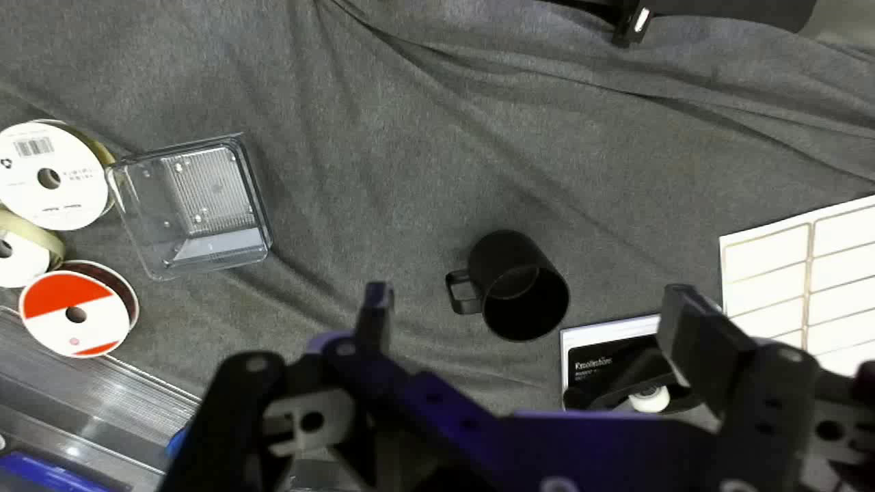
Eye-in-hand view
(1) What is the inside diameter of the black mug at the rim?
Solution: about 76 millimetres
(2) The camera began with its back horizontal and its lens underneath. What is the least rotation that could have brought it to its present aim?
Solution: about 25 degrees
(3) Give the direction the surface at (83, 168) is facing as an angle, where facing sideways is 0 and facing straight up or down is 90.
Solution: about 88 degrees
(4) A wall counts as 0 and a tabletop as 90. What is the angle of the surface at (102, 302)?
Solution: about 87 degrees
